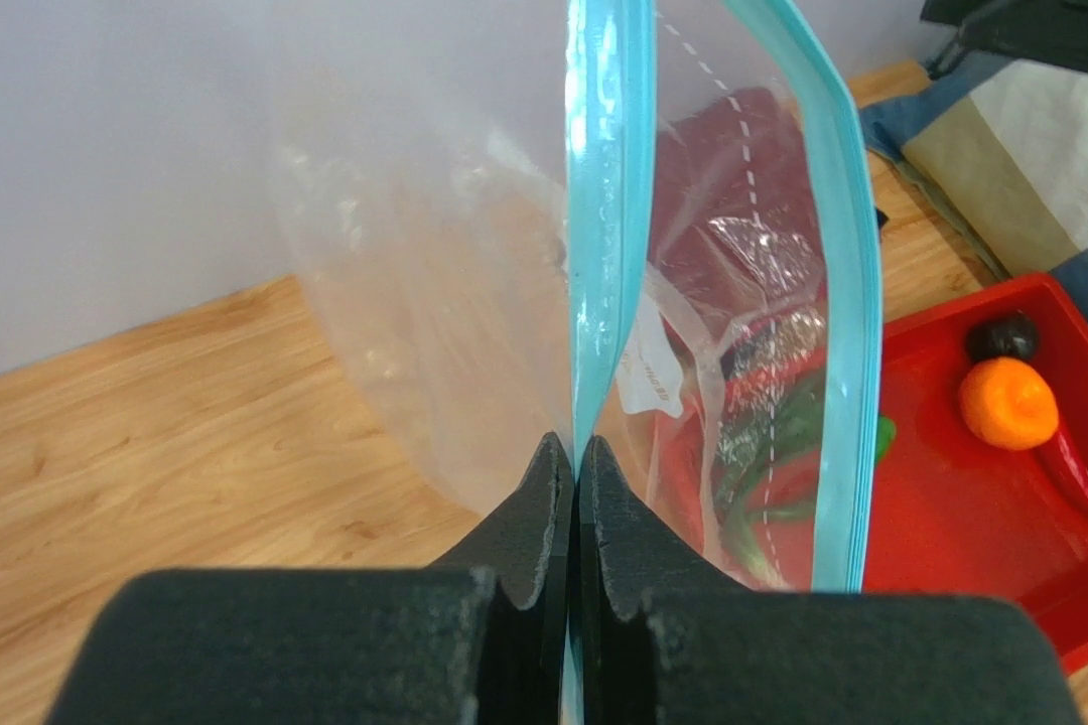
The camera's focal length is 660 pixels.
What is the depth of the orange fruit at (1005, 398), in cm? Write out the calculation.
Physical size ≈ 8.4 cm
Edge pixels: (995, 359), (1020, 450)
Apparent size = √((1020 - 995)² + (450 - 359)²) = 94 px
Distance from the camera = focal length × physical size / apparent size = 660 × 8.4 / 94 = 59.0 cm
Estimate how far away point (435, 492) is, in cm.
53.4
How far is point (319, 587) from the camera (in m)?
0.03
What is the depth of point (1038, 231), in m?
0.63
